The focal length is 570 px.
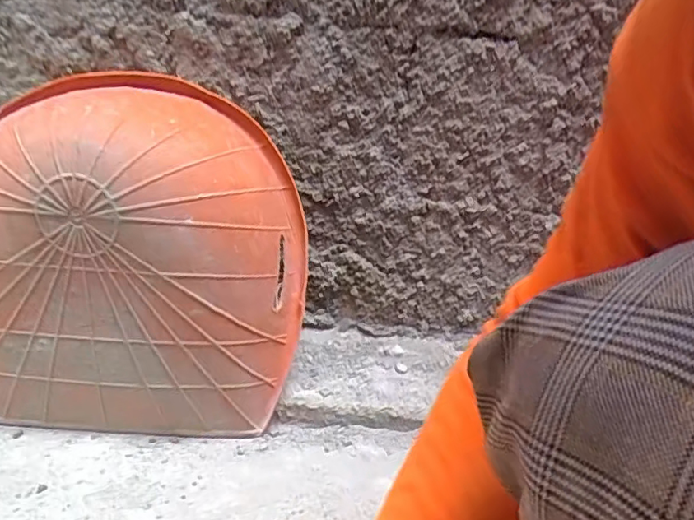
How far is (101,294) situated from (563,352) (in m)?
0.510

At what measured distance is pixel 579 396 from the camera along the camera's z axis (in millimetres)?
186

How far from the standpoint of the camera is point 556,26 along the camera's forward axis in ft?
2.229

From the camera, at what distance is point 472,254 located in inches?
30.97

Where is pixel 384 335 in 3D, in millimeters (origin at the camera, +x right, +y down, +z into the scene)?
(54, 109, 831)

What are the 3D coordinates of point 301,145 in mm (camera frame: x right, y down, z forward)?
(-58, -147, 728)

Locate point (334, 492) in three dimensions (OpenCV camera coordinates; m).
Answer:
(-0.014, 0.261, 0.642)

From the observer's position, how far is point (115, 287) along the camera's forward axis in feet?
1.917

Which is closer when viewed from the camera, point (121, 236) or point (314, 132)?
point (121, 236)

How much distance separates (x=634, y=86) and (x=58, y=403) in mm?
659

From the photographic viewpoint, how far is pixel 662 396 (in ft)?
0.546

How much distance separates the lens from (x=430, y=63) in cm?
69.3

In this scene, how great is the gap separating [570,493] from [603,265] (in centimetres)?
16.1

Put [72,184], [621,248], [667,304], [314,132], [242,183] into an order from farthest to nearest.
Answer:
[314,132] > [242,183] > [72,184] > [621,248] > [667,304]

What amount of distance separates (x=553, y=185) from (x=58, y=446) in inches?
27.25

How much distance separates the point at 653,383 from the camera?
169 millimetres

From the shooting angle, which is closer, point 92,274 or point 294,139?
point 92,274

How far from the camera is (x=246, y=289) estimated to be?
624mm

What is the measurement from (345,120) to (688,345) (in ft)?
1.951

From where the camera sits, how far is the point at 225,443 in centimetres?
69.0

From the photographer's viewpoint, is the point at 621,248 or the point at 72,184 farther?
the point at 72,184

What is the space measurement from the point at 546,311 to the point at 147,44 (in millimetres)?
632

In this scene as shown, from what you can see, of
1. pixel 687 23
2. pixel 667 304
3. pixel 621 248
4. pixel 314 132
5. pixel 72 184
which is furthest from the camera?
pixel 314 132
